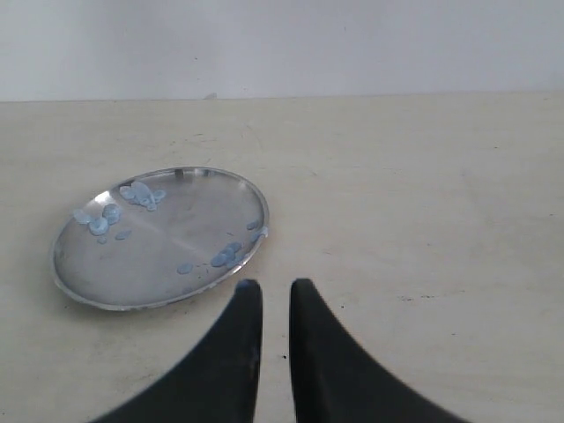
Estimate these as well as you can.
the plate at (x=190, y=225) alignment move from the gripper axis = left 8 centimeters / down 10 centimeters
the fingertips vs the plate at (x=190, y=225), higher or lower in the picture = lower
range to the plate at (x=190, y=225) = 42 centimeters
